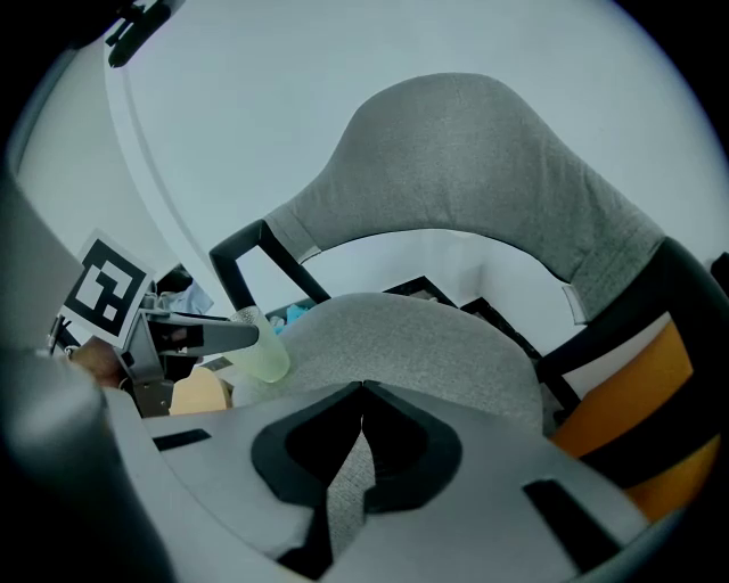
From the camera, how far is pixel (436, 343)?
About 8.9in.
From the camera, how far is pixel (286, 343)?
About 11.3in.
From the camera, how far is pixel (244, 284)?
About 10.4in.
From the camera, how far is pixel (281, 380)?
About 8.9in.
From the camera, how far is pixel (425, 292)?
About 34.3in.
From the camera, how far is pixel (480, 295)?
About 26.2in.
